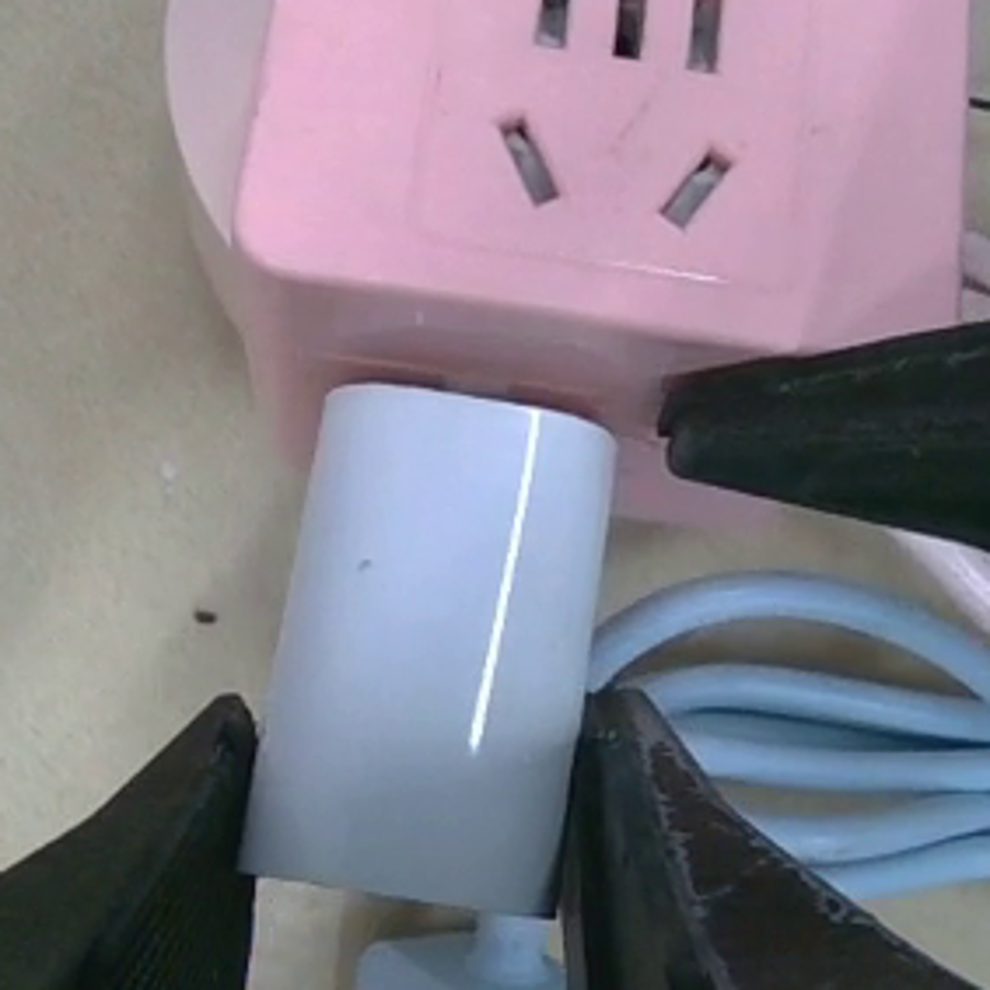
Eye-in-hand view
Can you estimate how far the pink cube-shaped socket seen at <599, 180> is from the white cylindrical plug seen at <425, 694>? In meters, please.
0.043 m.
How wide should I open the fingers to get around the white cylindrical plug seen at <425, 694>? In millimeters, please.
25 mm.
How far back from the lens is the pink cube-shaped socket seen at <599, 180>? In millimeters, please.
120 mm.
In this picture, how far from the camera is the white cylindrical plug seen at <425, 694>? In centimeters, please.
12.1 cm.
